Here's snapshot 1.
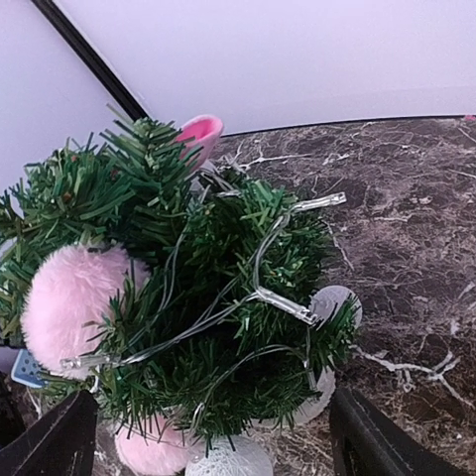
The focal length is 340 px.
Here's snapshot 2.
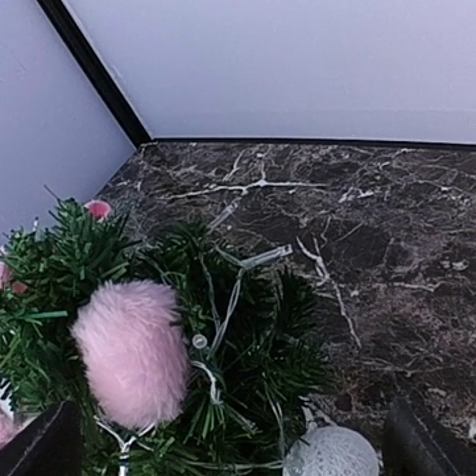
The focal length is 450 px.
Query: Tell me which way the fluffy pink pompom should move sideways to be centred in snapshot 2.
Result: right
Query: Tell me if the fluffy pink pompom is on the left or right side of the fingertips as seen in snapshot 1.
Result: left
